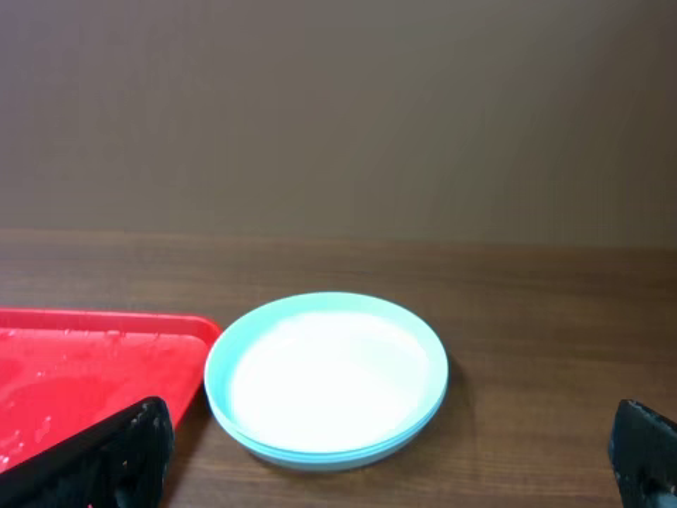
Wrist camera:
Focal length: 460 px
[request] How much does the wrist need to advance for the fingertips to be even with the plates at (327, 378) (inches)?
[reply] 8.4 inches
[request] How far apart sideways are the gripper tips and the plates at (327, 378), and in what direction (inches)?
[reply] Left by 2.0 inches
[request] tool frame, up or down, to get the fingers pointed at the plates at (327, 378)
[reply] Down
